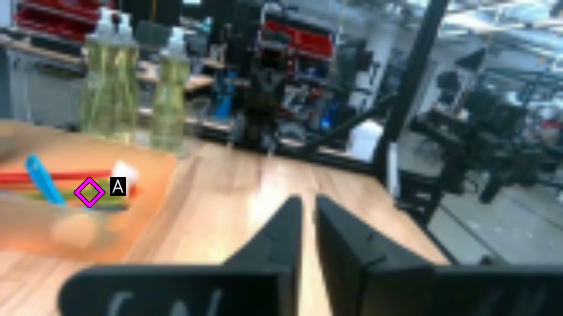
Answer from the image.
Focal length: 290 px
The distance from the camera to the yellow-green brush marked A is 37.6 centimeters.
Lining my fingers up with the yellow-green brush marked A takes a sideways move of 27.0 centimeters to the left.
